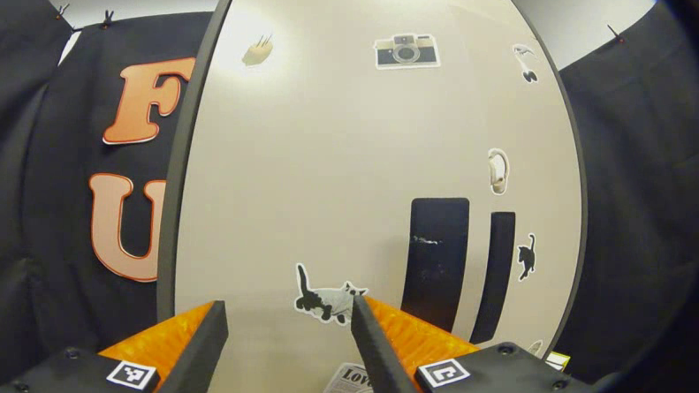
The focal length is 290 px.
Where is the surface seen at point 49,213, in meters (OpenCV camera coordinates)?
(-0.835, 0.084, 0.460)

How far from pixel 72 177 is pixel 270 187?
0.777 metres

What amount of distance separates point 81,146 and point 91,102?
163mm

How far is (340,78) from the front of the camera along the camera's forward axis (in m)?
0.225

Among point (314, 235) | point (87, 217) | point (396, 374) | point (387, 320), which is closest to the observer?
point (396, 374)

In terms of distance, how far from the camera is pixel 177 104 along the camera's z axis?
2.042 feet

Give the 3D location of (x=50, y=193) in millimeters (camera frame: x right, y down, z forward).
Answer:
(-834, 17, 464)

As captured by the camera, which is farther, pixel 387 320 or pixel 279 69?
pixel 279 69

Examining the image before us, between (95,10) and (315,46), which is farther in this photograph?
(95,10)

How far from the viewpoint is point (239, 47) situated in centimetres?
24.6

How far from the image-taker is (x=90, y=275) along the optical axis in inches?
20.83

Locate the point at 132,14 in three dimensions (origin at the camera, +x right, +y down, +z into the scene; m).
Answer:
(-0.763, -0.777, 0.602)

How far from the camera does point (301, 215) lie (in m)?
0.210

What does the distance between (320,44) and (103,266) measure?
81.7 centimetres

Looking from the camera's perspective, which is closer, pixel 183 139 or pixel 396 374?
pixel 396 374

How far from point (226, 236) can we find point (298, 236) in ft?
0.202

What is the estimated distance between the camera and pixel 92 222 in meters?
0.533

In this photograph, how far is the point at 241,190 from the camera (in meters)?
0.219

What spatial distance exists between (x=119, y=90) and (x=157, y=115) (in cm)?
18.7

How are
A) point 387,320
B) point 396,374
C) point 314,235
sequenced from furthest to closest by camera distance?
point 314,235
point 387,320
point 396,374

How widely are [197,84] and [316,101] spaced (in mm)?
135

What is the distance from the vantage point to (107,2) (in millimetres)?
557

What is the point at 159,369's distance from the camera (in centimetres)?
6.5
